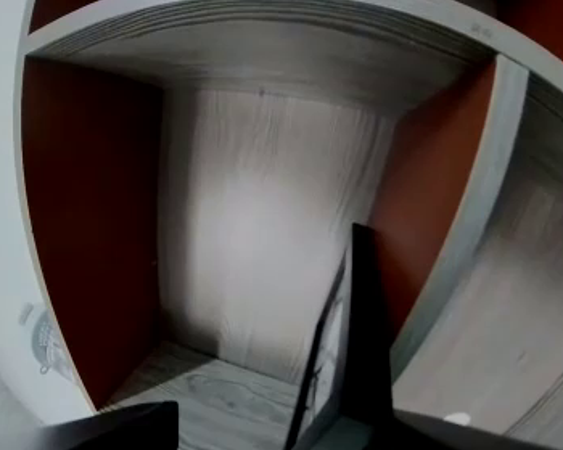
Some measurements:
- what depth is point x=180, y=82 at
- Somewhere near 0.184 m.
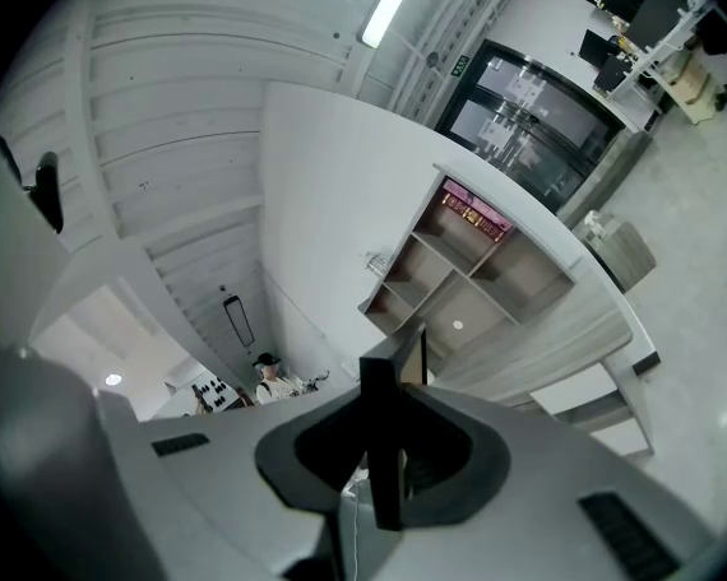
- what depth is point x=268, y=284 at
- Somewhere near 2.560 m.
